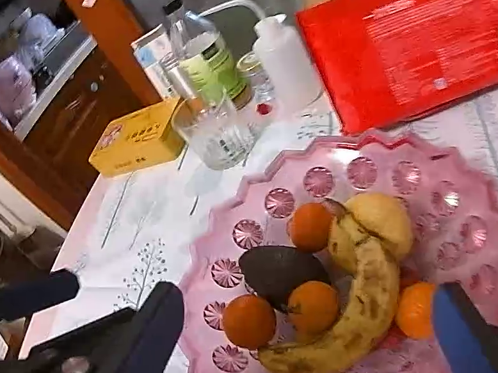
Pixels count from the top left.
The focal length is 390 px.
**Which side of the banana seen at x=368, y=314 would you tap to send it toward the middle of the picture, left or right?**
right

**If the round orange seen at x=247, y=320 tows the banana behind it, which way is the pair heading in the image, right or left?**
left

